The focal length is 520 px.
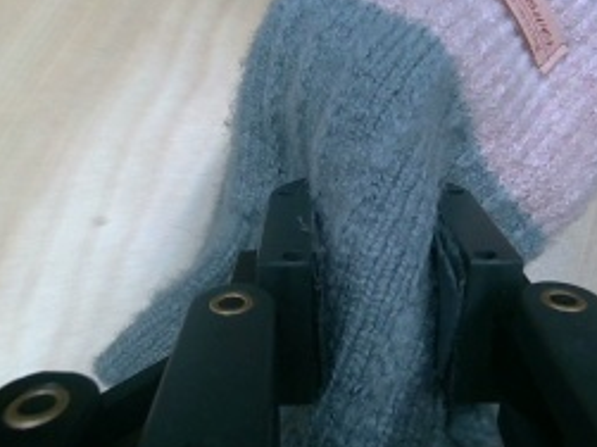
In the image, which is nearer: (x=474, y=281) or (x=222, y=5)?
(x=474, y=281)

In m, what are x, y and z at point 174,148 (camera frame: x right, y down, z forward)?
(-0.048, -0.029, 0.204)

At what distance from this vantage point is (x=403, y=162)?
3.54 inches

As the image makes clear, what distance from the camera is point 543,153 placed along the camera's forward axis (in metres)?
0.103

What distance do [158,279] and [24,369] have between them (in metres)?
0.052

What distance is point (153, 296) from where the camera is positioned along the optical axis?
18.4 centimetres

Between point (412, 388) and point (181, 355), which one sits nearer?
point (181, 355)

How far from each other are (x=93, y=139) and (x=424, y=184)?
0.514ft

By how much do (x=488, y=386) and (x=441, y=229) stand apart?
0.028 meters

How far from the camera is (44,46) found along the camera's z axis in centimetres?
22.4

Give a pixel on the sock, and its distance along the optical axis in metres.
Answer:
[398, 127], 0.090 metres

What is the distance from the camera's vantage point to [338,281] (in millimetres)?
90

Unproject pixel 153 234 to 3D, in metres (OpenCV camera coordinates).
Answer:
(-0.053, 0.004, 0.192)

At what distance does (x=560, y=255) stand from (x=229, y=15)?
0.168 m

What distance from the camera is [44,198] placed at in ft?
0.651

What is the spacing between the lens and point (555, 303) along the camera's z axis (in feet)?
0.243

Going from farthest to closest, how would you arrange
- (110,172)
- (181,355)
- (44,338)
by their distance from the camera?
1. (110,172)
2. (44,338)
3. (181,355)

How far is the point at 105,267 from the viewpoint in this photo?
188 millimetres
